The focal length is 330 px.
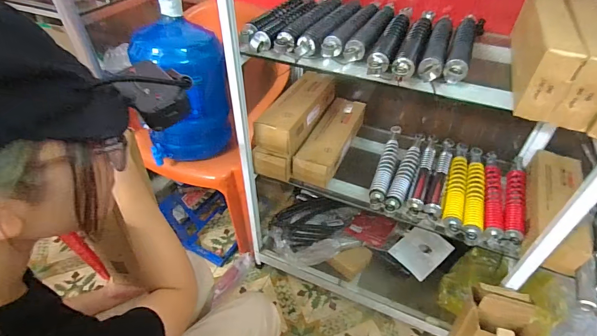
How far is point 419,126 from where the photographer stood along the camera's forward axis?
1131mm

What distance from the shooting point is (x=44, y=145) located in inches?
9.83

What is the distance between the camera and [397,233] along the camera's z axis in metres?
1.183

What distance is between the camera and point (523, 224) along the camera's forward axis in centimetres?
78.3

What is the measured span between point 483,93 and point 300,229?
29.14 inches

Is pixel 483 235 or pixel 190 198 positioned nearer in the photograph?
pixel 483 235

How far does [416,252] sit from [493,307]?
409 millimetres

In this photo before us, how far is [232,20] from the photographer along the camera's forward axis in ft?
2.201

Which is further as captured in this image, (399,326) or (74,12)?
(399,326)

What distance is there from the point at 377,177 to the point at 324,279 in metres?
0.449

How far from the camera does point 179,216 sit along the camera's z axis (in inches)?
56.80

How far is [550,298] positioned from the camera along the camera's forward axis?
0.902m

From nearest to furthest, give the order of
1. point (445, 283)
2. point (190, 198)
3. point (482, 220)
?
point (482, 220) < point (445, 283) < point (190, 198)

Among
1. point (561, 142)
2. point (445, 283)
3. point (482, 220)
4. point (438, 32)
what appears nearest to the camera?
point (438, 32)

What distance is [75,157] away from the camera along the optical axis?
267mm

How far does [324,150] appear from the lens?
3.010 feet

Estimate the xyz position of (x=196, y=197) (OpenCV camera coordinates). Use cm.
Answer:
(-44.1, 13.1, 145.3)

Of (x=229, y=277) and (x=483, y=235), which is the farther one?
(x=229, y=277)

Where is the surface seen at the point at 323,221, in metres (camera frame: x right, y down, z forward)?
(0.092, 0.196, 1.218)

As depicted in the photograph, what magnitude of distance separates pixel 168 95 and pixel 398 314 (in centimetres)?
99.4

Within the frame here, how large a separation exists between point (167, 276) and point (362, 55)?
542 mm

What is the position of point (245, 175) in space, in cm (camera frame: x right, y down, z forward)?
(-15.2, 2.1, 95.6)

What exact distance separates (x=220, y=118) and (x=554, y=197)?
931mm
